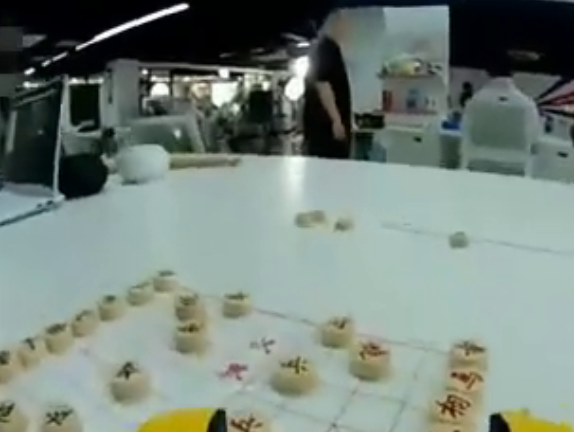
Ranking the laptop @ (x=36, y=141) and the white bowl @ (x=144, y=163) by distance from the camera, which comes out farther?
the white bowl
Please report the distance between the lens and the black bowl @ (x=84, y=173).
827 mm
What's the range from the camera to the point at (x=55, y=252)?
482 mm
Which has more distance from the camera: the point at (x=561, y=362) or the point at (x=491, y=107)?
the point at (x=491, y=107)
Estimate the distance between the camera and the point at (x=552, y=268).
371 mm
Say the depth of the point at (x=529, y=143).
2238 mm
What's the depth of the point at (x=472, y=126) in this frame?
2461 mm
